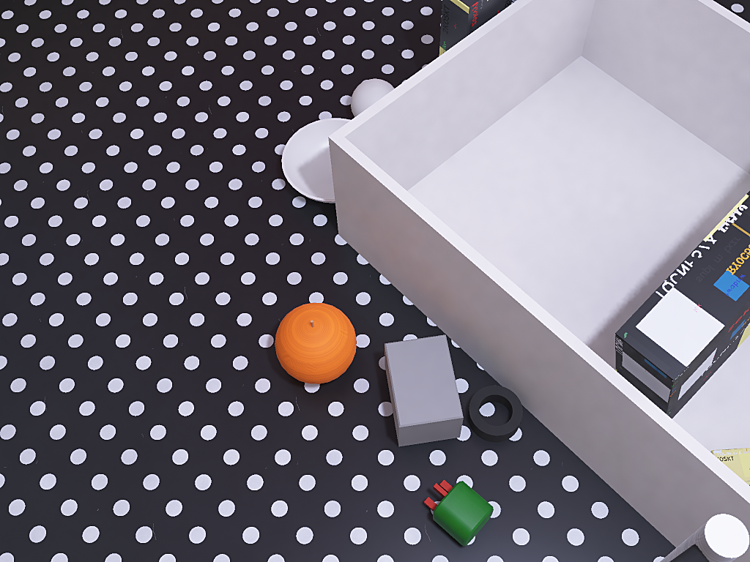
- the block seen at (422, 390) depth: 82 cm.
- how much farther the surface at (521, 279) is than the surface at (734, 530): 47 cm.
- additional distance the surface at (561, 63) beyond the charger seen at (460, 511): 28 cm.
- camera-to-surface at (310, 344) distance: 83 cm.
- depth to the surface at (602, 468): 82 cm.
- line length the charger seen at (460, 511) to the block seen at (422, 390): 11 cm.
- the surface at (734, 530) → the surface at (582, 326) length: 45 cm.
